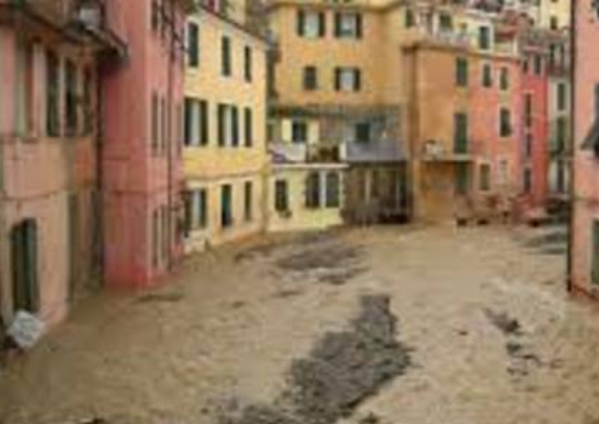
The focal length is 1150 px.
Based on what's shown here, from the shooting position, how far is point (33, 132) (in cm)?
2138

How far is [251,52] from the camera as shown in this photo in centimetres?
4804

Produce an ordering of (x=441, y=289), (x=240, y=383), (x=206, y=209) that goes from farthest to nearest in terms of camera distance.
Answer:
(x=206, y=209)
(x=441, y=289)
(x=240, y=383)

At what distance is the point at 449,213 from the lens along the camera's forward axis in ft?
195

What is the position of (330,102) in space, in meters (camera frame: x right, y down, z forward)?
(1.60, -5.74, 59.87)

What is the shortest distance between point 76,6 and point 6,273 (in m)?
8.60

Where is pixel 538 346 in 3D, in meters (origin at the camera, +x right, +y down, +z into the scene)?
(4.59, 2.58, 21.91)

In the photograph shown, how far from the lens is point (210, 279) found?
3293cm

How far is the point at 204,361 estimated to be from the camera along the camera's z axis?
20642 millimetres

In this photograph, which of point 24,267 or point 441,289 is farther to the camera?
point 441,289

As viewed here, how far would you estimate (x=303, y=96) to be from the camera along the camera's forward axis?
5987 centimetres

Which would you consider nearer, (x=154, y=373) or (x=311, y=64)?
(x=154, y=373)

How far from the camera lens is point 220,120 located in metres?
43.1

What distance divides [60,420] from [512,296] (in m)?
16.6

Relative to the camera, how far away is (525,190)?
214ft

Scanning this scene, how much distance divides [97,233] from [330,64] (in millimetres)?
32805

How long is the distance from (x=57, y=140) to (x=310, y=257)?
1771cm

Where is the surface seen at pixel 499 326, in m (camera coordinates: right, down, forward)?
(4.33, 2.47, 24.67)

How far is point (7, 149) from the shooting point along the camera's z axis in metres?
19.3

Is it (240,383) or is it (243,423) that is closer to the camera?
(243,423)

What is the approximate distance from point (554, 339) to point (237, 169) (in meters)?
24.6

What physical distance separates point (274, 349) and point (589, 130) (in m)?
9.43

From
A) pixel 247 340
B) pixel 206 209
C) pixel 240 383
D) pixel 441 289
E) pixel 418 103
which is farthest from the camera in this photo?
pixel 418 103
